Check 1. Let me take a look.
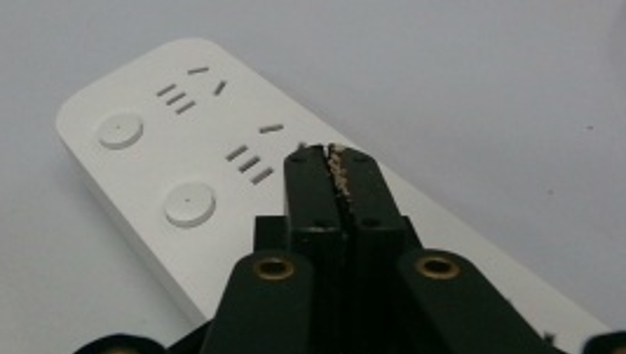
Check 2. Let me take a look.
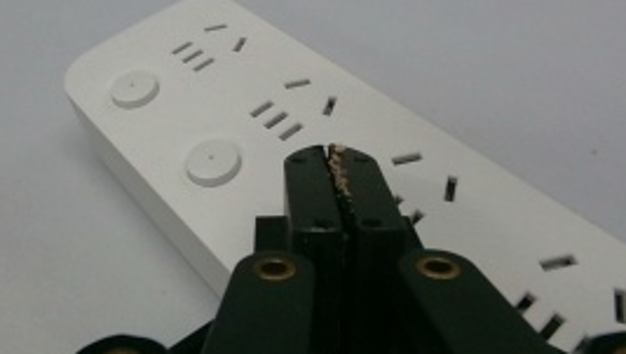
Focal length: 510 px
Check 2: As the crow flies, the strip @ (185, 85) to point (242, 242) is 6.3 cm.
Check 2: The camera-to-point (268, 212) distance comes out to 12.4 cm.
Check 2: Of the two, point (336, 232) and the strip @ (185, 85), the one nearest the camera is point (336, 232).
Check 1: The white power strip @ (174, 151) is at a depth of 16.4 cm.
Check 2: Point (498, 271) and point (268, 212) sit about 5.4 cm from each other.
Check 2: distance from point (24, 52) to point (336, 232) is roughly 22.4 cm
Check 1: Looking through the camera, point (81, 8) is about 29.5 cm away.
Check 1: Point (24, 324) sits 16.0 cm from the camera.
